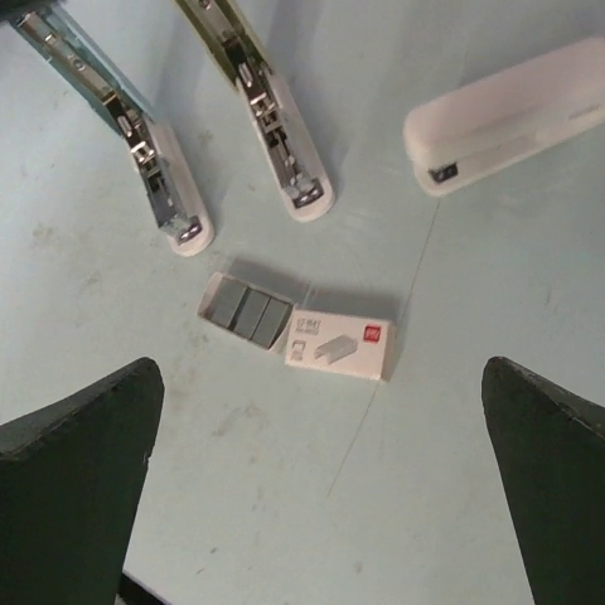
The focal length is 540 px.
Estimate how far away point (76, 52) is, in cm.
31.0
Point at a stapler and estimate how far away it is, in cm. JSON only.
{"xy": [512, 114], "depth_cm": 24.7}
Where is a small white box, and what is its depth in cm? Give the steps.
Location: (338, 343)
Opposite edges: (286, 338), (391, 351)
Apparent size = sqrt((391 - 286)^2 + (351 - 338)^2) = 106 px
Physical size: about 5.7 cm
Distance from the camera = focal length * physical size / apparent size = 540 * 5.7 / 106 = 29.0 cm
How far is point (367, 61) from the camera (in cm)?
33.4
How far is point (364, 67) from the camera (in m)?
0.333
